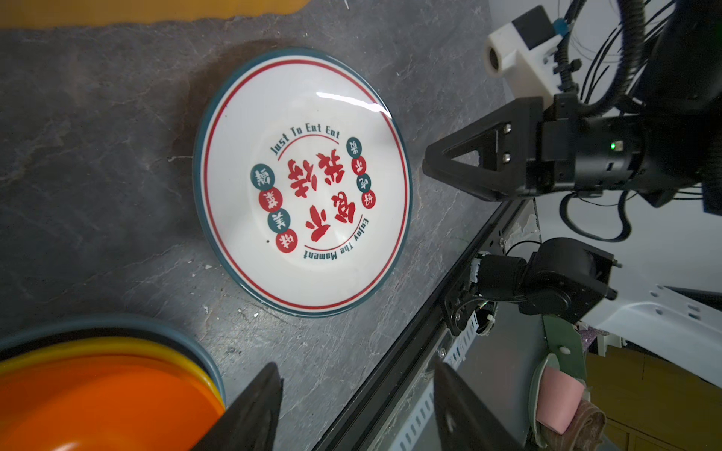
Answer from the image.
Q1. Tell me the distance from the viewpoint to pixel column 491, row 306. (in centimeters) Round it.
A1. 44

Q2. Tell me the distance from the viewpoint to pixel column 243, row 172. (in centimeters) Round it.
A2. 18

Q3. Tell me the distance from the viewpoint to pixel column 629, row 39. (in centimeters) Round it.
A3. 16

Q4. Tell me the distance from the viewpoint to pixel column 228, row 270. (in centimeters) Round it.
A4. 16

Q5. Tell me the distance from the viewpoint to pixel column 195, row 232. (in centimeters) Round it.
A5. 17

